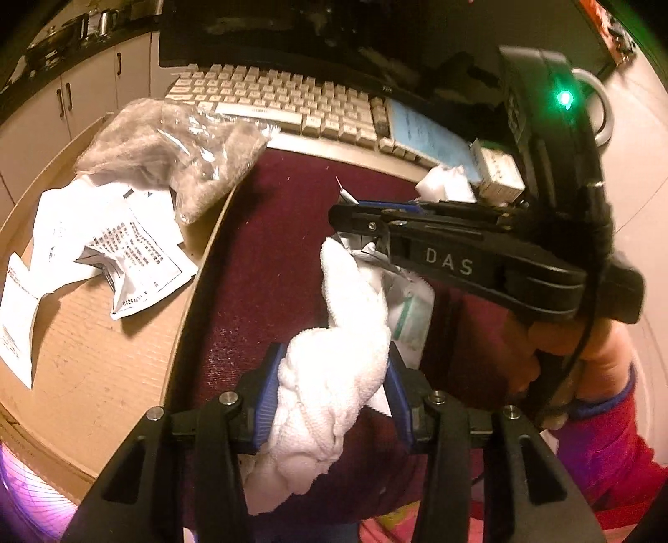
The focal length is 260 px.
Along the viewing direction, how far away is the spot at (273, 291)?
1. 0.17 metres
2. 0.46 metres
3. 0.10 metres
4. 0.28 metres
1
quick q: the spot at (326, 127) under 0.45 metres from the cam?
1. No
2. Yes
2
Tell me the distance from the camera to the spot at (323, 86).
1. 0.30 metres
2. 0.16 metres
1
